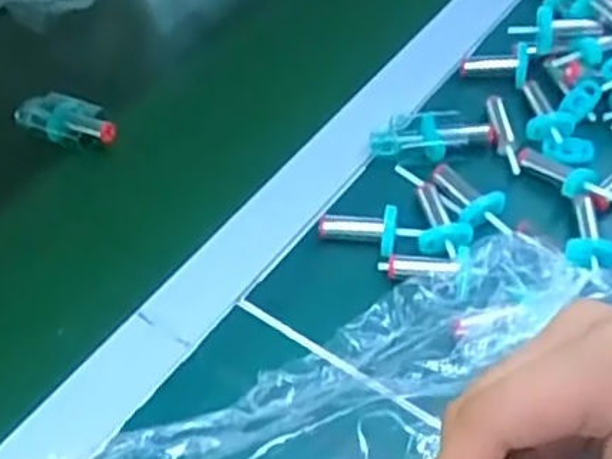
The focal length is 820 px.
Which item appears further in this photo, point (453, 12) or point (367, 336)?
point (453, 12)

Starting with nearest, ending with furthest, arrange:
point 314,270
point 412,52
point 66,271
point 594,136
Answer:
point 314,270, point 594,136, point 412,52, point 66,271

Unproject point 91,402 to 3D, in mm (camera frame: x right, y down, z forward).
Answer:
(-109, 88, 419)

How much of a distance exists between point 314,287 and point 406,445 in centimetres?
12.4

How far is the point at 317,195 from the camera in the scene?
1.692 feet

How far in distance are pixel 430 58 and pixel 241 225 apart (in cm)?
19.4

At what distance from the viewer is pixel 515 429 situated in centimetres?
23.4

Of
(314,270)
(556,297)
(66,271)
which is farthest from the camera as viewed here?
(66,271)

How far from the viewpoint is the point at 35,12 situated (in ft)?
2.023

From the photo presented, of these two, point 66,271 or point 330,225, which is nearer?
point 330,225

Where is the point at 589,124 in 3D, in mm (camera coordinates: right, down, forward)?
(185, -69, 539)

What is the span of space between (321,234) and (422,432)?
0.509ft

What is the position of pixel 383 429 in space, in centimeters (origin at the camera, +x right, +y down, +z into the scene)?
(3.4, 8.8, 36.4)

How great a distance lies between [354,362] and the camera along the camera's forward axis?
0.428 meters

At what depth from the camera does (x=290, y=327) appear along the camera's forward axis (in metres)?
0.449

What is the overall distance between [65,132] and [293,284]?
0.651ft

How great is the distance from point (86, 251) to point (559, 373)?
0.696 m

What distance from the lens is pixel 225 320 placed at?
1.493 feet

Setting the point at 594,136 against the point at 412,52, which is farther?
the point at 412,52

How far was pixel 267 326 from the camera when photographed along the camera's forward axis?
453mm

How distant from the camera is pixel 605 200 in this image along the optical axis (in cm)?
49.1

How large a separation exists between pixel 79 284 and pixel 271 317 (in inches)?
19.75

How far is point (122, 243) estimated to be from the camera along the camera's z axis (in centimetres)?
86.8
